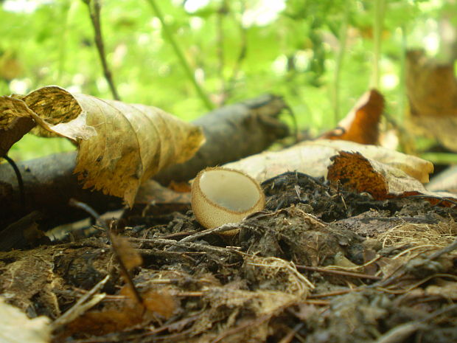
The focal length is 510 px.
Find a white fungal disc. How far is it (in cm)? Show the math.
Location: (225, 196)
Edge pixels: (192, 199), (263, 194)
Size in pixels = √((263 - 192)² + (199 - 194)²) = 71 px
Real size ≈ 2.0 cm
Depth = focal length × real size / size in pixels = 510 × 2.0 / 71 = 14.4 cm
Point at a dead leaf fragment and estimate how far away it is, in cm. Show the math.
Location: (321, 160)
Edge pixels: (224, 166), (429, 161)
Size in pixels = √((429 - 224)² + (166 - 161)²) = 205 px
Real size ≈ 6.6 cm
Depth = focal length × real size / size in pixels = 510 × 6.6 / 205 = 16.4 cm
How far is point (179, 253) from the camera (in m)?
0.12
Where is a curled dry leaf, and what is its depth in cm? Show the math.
Location: (361, 120)
Edge pixels: (343, 139), (383, 97)
Size in pixels = √((383 - 343)² + (139 - 97)²) = 58 px
Real size ≈ 2.4 cm
Depth = focal length × real size / size in pixels = 510 × 2.4 / 58 = 21.1 cm
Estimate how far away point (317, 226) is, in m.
0.12
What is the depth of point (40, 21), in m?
0.24
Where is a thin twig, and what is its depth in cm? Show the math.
Location: (113, 246)
Edge pixels: (73, 198), (144, 302)
Size in pixels = √((144 - 73)² + (302 - 198)²) = 126 px
Real size ≈ 2.6 cm
Depth = focal length × real size / size in pixels = 510 × 2.6 / 126 = 10.5 cm
